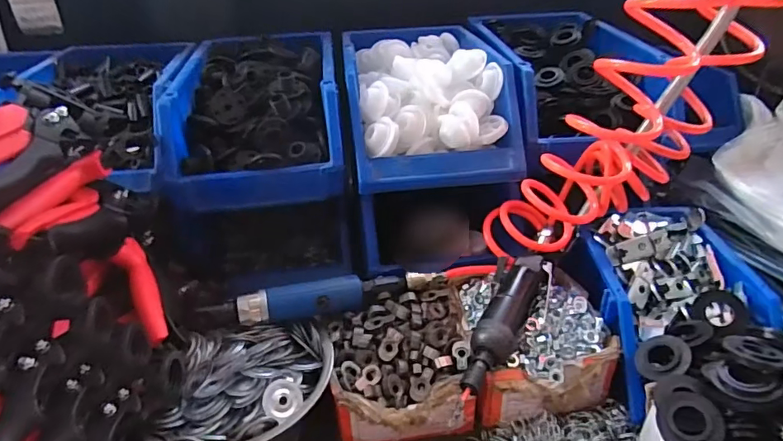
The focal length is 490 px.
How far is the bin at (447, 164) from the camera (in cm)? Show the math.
Opposite edges: (349, 109), (519, 109)
Actual size across the line of sight ≈ 23.5 cm
Apparent size = 519 − 349 = 170 px
Depth = focal length × actual size / apparent size = 490 × 23.5 / 170 = 67.7 cm
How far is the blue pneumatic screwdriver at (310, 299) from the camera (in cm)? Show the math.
Opposite edges: (186, 318), (406, 284)
Actual size across the line of sight ≈ 22.9 cm
Apparent size = √((406 − 186)² + (318 − 284)²) = 223 px
Depth = focal length × actual size / apparent size = 490 × 22.9 / 223 = 50.3 cm
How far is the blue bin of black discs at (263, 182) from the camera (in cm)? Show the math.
Opposite edges: (156, 121), (340, 121)
Actual size across the line of sight ≈ 25.2 cm
Apparent size = 340 − 156 = 184 px
Depth = focal length × actual size / apparent size = 490 × 25.2 / 184 = 67.1 cm
